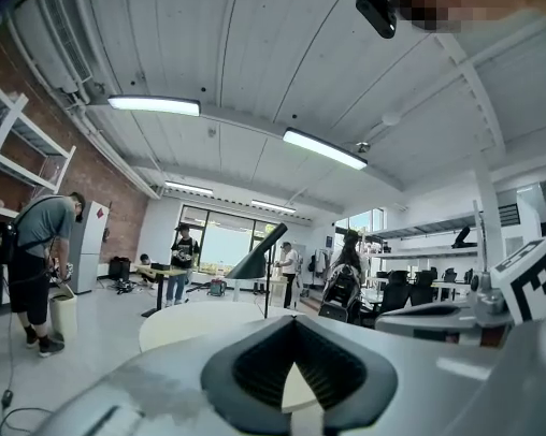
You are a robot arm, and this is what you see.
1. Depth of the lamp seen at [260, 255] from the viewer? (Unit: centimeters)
60.2 cm from the camera.
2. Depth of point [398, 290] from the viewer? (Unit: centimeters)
132.1 cm from the camera.
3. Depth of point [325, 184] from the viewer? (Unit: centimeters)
330.2 cm from the camera.
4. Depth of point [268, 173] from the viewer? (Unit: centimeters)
327.4 cm from the camera.
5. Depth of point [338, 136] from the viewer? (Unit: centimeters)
198.4 cm from the camera.
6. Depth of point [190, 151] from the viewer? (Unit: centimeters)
284.9 cm from the camera.
